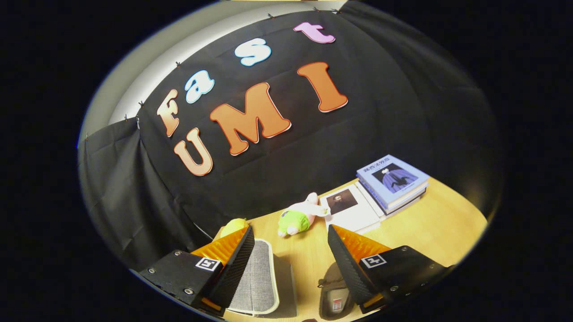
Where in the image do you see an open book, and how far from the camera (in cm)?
[351,210], 43.2 cm

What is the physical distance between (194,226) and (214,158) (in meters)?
0.686

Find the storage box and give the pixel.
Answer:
[257, 277]

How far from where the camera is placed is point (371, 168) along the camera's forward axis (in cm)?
48.8

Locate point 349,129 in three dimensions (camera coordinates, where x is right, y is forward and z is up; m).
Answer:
(0.291, 0.661, 0.215)

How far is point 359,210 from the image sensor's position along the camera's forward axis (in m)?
0.412

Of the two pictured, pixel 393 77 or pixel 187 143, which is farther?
pixel 187 143

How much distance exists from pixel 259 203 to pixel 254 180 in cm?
16.5

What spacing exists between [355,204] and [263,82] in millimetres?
737

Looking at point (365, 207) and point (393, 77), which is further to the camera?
point (393, 77)

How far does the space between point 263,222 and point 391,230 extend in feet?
1.860

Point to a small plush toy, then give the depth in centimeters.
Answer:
[297, 217], 44.1 centimeters

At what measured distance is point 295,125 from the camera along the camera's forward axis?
0.677 metres

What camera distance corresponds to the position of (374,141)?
0.668m

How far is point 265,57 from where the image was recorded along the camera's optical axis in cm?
55.6

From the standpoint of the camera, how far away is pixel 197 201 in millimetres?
870

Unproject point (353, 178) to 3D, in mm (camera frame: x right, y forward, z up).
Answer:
(343, 739, -72)

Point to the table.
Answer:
(429, 228)

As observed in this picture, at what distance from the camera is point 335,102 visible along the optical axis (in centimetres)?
62.4

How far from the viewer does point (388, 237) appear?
28.4 cm

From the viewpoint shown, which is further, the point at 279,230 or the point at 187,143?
the point at 187,143
